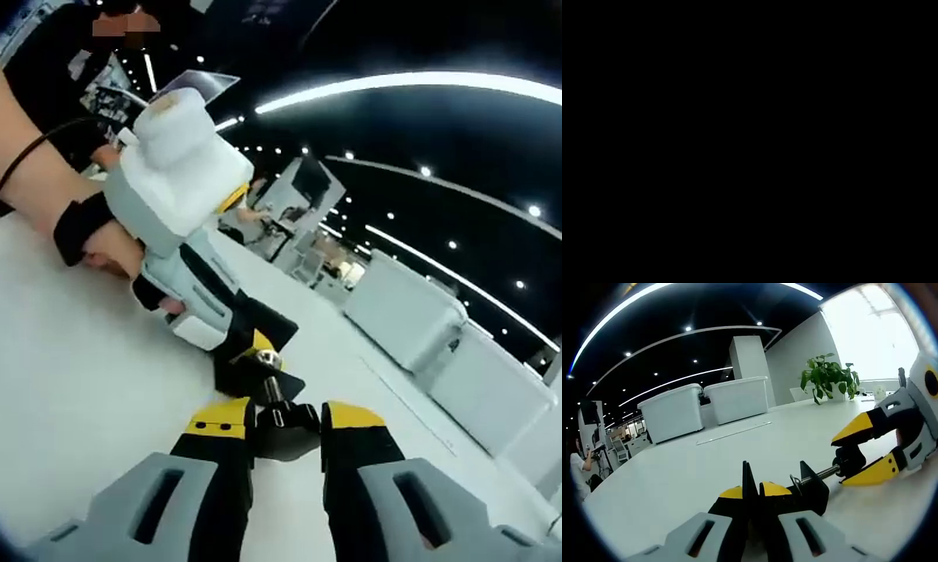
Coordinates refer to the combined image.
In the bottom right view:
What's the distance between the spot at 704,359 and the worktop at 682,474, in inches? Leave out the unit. 185.6
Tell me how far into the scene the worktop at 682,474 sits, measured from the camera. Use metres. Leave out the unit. 0.196
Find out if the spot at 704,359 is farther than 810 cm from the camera no
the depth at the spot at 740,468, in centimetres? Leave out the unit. 19.7
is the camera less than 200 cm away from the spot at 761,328 no
